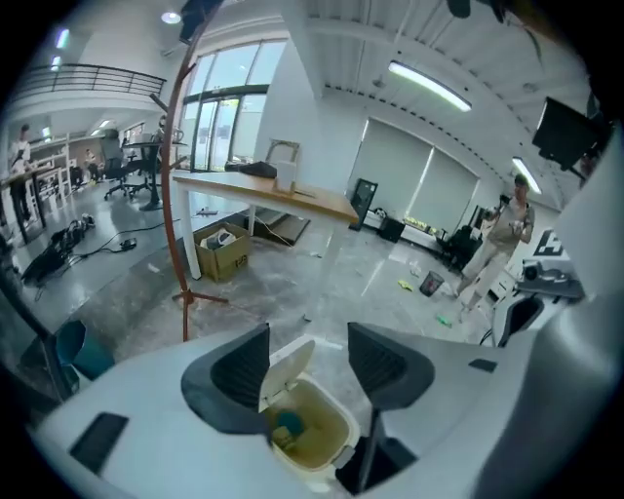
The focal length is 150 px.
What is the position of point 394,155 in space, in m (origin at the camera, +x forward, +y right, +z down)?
(2.776, 1.935, -2.215)

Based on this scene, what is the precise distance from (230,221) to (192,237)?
2.240 ft

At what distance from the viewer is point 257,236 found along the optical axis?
6.003 ft

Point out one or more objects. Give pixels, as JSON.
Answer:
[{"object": "upright lid", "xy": [289, 367]}, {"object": "person", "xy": [508, 234]}]

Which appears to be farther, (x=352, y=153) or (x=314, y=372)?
(x=352, y=153)

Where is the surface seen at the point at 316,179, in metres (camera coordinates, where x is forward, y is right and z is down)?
(3.262, 0.140, -1.685)

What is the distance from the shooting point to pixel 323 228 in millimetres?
2671

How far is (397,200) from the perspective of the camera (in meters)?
3.224

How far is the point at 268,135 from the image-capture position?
2.931 m

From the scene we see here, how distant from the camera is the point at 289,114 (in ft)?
8.656

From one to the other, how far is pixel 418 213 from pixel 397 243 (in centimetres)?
110.3

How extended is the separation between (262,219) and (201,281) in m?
1.070

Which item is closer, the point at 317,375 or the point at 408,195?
the point at 317,375

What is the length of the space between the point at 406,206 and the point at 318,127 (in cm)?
280.5

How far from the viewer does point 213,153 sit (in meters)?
3.526

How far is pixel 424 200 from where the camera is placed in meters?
3.054

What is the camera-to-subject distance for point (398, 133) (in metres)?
2.521
